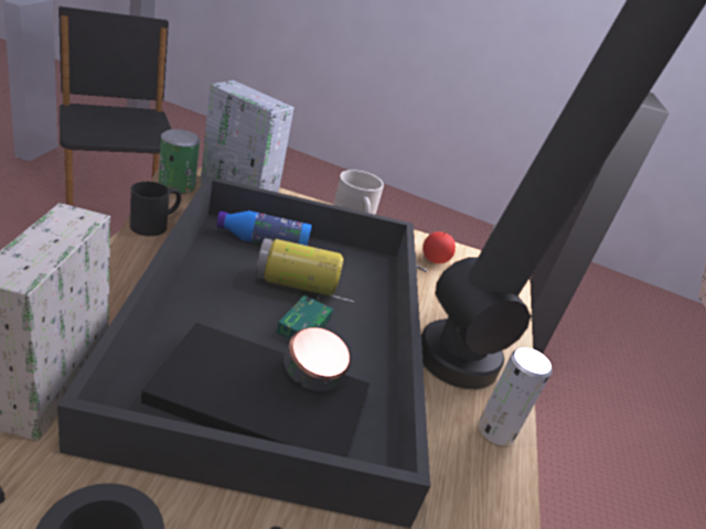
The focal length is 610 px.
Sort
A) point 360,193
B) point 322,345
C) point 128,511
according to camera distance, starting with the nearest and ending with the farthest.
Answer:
point 128,511 < point 322,345 < point 360,193

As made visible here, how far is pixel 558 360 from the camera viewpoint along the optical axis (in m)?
2.578

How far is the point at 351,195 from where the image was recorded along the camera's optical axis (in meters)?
1.183

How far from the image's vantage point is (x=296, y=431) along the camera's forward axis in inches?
28.67

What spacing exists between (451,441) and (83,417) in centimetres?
46.0

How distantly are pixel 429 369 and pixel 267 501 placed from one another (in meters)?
0.339

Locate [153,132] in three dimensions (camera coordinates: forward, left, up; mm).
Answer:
(2465, 822, 544)

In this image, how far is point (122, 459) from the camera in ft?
2.144

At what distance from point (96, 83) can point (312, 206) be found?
182.6 cm

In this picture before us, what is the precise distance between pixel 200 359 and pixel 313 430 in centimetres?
18.0

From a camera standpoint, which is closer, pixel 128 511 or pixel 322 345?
pixel 128 511

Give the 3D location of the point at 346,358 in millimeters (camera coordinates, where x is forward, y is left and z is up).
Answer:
(804, 8, -125)

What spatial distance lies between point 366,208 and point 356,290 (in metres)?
0.188

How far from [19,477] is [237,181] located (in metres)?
0.711

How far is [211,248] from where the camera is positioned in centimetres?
105.7

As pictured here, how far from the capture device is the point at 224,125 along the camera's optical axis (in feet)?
3.834

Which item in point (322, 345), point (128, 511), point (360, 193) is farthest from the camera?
point (360, 193)

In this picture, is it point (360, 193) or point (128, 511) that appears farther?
point (360, 193)

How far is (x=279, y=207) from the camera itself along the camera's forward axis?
113.8cm

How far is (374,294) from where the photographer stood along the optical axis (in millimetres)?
1053

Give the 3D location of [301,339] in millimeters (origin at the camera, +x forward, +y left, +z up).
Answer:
(798, 68, -100)

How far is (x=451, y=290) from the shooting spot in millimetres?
886
